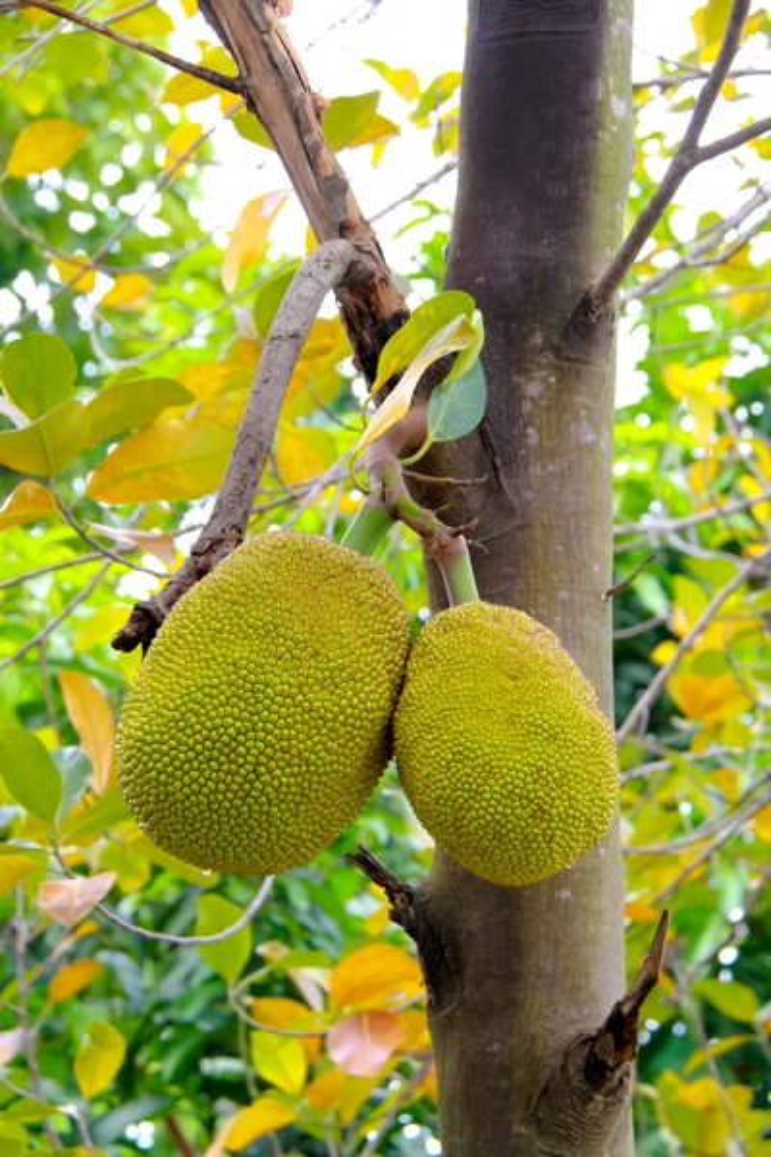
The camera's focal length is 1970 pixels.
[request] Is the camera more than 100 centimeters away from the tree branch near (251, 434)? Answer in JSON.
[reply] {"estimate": true}
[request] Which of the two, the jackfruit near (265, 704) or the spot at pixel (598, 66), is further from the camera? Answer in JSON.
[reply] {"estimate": "spot at pixel (598, 66)"}
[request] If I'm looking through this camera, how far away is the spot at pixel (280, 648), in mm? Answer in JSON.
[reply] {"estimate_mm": 1577}
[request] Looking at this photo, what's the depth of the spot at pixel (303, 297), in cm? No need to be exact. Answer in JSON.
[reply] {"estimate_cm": 164}
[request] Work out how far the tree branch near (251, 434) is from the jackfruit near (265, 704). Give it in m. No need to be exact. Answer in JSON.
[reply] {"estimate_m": 0.21}
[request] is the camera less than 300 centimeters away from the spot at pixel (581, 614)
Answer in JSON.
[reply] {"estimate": true}
